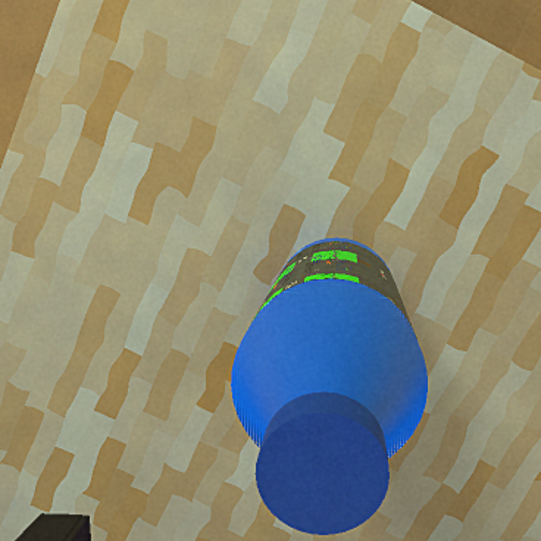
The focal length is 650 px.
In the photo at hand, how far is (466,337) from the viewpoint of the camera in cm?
32.6

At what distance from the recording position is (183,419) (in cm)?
35.1

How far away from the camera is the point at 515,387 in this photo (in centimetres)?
32.7

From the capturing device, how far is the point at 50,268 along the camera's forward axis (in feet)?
1.130

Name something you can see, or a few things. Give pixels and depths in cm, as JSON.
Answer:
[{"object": "bottle", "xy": [328, 353], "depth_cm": 17.0}]

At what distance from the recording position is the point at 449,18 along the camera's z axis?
11.94 inches

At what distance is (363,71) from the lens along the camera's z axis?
311mm

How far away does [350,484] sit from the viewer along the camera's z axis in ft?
0.464

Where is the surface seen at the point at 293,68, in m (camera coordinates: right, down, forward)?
(0.011, -0.094, 0.314)

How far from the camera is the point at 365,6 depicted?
0.306m

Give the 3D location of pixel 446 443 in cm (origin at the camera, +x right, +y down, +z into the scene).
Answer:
(9.4, 9.2, 33.6)
